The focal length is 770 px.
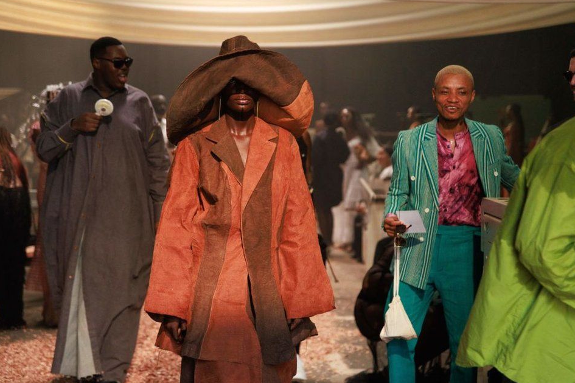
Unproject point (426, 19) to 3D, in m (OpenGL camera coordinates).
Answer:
(1.43, 1.77, -7.92)

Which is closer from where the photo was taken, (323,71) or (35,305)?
(35,305)

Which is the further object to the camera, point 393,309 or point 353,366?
point 353,366

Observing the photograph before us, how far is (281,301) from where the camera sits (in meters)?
3.31

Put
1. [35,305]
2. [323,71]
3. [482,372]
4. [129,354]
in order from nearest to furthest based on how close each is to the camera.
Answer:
[482,372] → [129,354] → [35,305] → [323,71]

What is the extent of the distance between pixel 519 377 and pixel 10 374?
3754 mm

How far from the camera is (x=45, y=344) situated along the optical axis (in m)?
5.96

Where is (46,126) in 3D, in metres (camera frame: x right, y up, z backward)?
(-1.55, 0.42, -4.95)

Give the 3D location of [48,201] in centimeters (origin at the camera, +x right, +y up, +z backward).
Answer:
(-154, -6, -495)

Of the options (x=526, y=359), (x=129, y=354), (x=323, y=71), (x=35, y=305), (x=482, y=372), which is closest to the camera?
(x=526, y=359)

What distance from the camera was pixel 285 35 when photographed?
8053 millimetres

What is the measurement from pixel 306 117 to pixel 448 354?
285 cm

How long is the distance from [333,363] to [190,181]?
2.81 m

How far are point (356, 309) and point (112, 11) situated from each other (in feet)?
12.5

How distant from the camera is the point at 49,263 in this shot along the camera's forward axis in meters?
4.96

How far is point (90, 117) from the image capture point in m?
4.78

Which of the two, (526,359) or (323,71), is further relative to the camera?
(323,71)

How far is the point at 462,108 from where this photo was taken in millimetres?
4190

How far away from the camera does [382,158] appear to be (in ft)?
28.3

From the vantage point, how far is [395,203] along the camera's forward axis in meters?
4.31

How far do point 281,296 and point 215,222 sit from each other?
0.43 m

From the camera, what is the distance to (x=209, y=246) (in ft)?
10.8

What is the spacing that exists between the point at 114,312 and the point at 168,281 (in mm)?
1829
